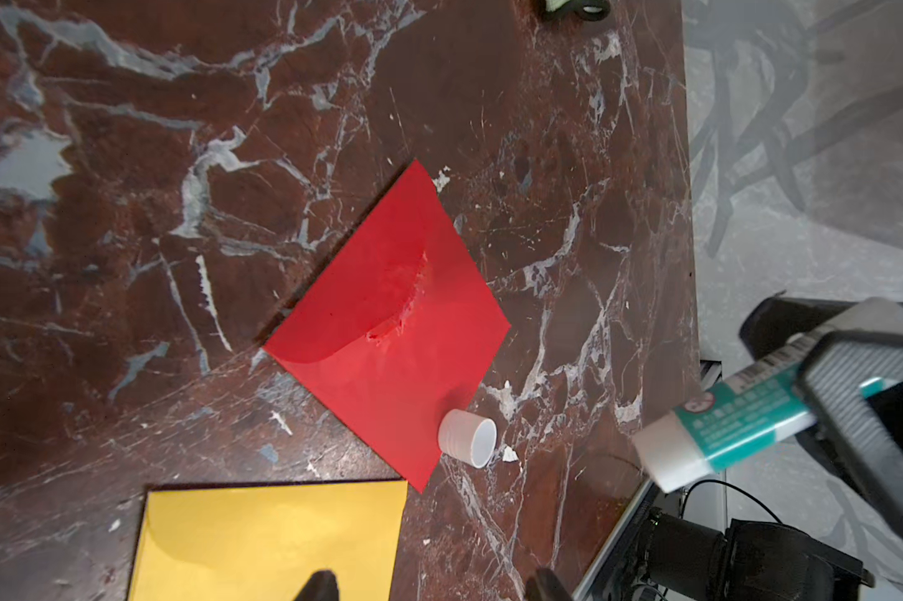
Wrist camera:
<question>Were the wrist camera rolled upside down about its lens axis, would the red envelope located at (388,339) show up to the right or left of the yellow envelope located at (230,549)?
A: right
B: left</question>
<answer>B</answer>
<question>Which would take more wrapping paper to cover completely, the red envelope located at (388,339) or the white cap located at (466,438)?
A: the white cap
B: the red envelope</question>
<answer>B</answer>
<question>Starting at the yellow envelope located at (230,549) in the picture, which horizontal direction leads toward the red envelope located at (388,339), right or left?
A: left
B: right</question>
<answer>B</answer>
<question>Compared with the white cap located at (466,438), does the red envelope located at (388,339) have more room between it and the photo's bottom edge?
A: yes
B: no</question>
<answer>A</answer>
